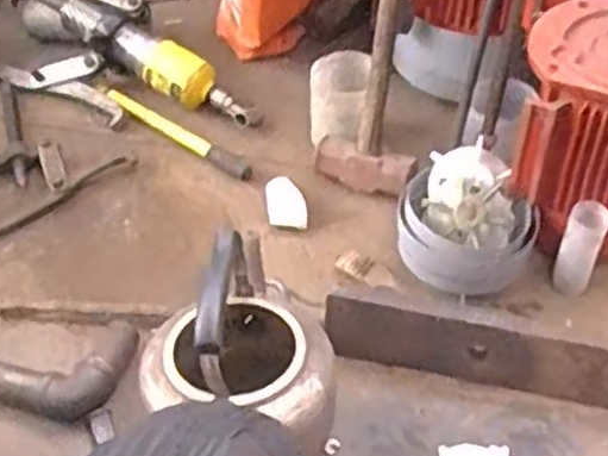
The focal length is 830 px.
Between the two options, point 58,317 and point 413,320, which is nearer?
point 413,320

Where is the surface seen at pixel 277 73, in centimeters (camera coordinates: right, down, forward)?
(-4.6, -27.4, 146.5)

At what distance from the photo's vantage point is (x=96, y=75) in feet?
4.780

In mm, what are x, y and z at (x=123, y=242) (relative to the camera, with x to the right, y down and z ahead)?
(-275, 22, 1257)

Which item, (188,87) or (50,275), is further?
(188,87)

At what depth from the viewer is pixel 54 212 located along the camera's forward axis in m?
1.273

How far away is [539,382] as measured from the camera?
3.367ft

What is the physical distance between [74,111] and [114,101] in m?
0.071

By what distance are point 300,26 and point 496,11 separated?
0.445 meters

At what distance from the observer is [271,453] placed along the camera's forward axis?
0.493m

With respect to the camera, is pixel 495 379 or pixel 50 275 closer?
pixel 495 379

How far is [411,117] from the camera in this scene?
1.394m

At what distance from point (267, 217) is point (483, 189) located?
0.328m

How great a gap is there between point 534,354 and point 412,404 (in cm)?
16.2

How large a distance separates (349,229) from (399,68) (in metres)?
0.302

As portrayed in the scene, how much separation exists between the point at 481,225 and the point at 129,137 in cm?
61.7

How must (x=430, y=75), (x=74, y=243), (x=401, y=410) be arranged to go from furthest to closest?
(x=430, y=75), (x=74, y=243), (x=401, y=410)

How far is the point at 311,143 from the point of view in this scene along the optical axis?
4.438 ft

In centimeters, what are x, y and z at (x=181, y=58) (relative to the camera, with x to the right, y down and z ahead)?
(-21.0, -29.0, 142.0)

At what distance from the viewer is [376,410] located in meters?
1.013

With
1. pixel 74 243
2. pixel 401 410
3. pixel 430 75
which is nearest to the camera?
pixel 401 410

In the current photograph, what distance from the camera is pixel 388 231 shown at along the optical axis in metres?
1.193

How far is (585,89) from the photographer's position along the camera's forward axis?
3.318 feet
